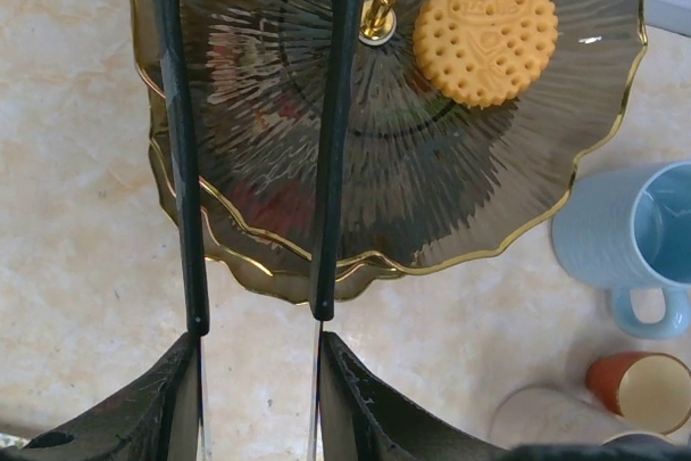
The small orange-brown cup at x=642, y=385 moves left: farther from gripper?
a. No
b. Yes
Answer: a
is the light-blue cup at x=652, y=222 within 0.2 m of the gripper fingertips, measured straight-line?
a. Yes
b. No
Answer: b
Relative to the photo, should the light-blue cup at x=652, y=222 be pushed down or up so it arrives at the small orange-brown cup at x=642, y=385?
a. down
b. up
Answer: a
